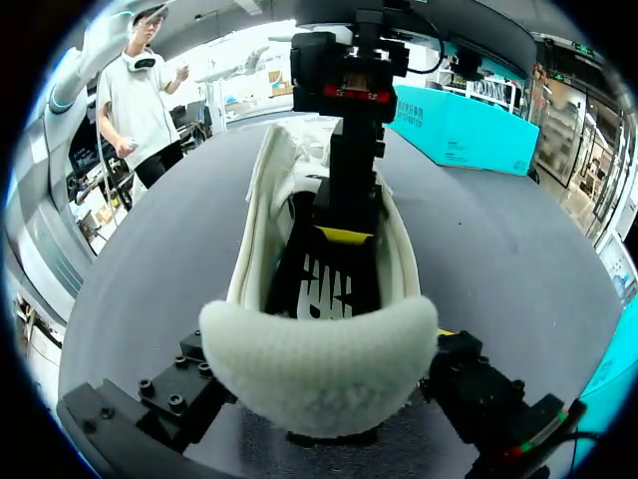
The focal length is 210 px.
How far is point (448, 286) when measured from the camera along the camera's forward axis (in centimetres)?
15.4

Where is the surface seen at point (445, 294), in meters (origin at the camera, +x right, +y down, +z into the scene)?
(0.091, 0.040, 0.149)

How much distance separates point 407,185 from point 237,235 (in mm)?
229

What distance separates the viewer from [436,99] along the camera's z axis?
26.9 centimetres

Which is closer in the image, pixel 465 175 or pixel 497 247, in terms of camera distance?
pixel 497 247

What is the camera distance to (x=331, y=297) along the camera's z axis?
11.2 centimetres

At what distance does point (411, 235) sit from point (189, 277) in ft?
0.743

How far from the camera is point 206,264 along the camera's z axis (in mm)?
183

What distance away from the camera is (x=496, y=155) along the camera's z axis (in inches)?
11.95

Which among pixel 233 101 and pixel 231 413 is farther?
pixel 233 101

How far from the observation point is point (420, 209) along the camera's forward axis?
23.2cm

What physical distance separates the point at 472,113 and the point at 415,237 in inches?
10.86

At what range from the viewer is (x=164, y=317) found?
0.138m

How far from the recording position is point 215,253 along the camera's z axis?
193 millimetres

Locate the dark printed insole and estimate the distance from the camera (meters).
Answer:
[323, 284], 0.117 meters

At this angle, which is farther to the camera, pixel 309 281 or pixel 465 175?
pixel 465 175

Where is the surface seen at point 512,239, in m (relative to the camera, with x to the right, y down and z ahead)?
(0.222, -0.007, 0.188)

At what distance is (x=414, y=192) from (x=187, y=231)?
30.5 cm
